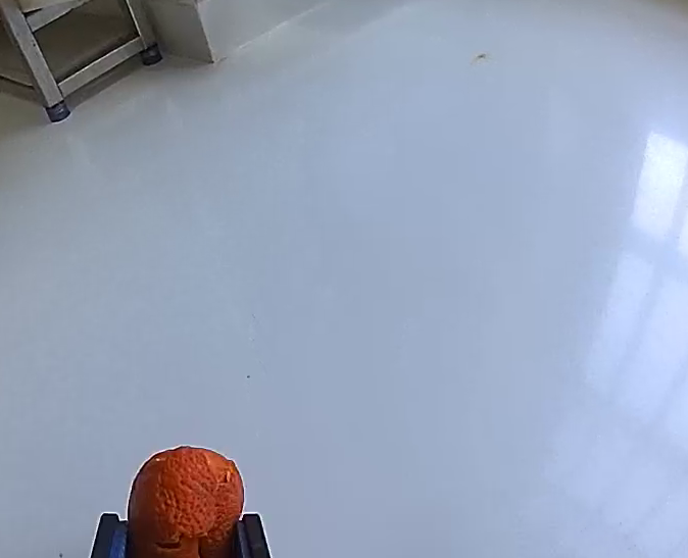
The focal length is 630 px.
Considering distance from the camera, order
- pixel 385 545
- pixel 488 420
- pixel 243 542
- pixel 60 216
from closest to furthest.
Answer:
pixel 243 542 → pixel 385 545 → pixel 488 420 → pixel 60 216

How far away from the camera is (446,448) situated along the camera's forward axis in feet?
0.530

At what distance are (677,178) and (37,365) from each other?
264 millimetres

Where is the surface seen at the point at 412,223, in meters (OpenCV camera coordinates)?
(0.025, -0.020, 0.226)

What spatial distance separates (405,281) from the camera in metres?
0.206

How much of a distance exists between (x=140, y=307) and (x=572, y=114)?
8.31 inches

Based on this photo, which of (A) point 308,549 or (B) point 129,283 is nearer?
(A) point 308,549

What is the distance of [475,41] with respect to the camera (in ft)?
1.101

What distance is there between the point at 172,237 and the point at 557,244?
0.142 metres

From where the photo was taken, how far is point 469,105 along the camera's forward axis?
284 millimetres

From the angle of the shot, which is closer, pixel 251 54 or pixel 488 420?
pixel 488 420

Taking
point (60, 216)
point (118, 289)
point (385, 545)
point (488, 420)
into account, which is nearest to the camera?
point (385, 545)

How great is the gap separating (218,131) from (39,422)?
163 millimetres

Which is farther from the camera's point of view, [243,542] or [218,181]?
[218,181]

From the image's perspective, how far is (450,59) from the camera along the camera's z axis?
31.9 centimetres

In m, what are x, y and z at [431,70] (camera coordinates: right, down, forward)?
(0.049, -0.107, 0.311)

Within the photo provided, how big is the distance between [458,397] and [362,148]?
12.8 cm

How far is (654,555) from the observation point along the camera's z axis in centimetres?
13.5

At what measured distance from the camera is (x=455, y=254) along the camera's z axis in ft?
0.701

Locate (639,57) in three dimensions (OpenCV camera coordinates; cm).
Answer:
(17.8, -13.2, 32.2)

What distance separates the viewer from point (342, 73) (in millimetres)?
315

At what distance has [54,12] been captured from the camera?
0.290 metres

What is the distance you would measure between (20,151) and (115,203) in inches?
3.85
